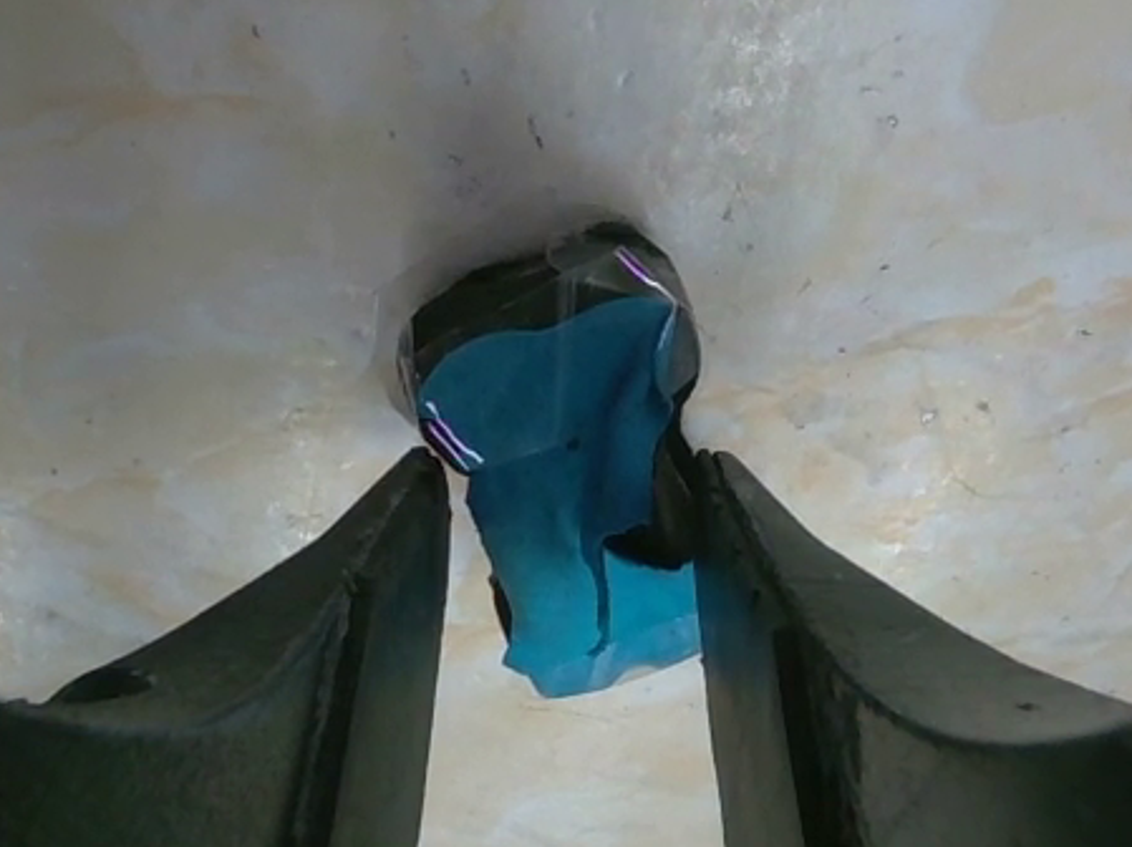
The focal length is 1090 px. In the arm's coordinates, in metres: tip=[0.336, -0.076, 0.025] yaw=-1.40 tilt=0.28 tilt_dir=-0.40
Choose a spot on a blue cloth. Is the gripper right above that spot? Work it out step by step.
Blue cloth: pixel (548, 399)
Going straight down, the gripper lands at: (570, 479)
Error right in the image: about -0.003 m
Error up in the image: about 0.021 m
Image right, in the arm's axes = (cos(yaw), sin(yaw)) = (cos(-1.40), sin(-1.40)) = (0.170, -0.985)
Image up, in the arm's axes = (-sin(yaw), cos(yaw)) = (0.985, 0.170)
Move = error right * image right + error up * image up = -0.003 * (0.170, -0.985) + 0.021 * (0.985, 0.170) = (0.020, 0.007) m
Target = tip + move = (0.336, -0.076) + (0.020, 0.007) = (0.356, -0.069) m
Distance to move = sqrt(0.020^2 + 0.007^2) = 0.021 m
Lined up (within 0.02 m)? 0.021 >= 0.02, so no
